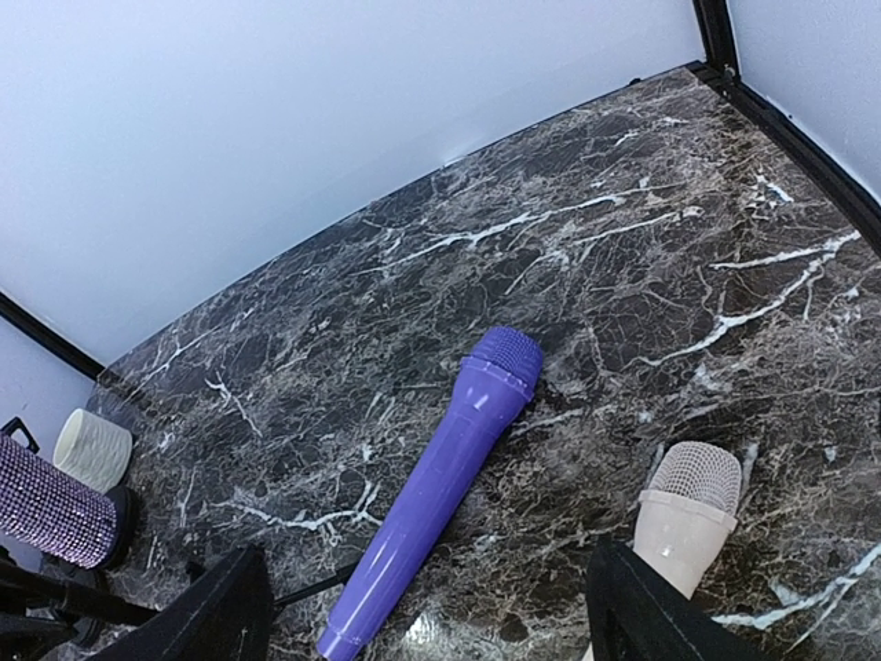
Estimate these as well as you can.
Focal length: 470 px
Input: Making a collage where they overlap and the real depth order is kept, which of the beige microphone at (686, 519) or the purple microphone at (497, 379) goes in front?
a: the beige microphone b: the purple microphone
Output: a: the beige microphone
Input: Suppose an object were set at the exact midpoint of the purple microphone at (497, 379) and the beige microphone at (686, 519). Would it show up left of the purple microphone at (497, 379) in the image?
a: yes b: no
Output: b: no
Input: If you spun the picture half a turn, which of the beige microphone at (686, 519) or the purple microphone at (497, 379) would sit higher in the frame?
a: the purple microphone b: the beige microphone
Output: b: the beige microphone
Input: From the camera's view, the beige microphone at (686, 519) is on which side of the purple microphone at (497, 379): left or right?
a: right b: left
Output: a: right
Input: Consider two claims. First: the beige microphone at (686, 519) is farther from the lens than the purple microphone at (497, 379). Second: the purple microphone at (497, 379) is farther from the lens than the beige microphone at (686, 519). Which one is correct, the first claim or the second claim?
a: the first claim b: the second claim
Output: b: the second claim
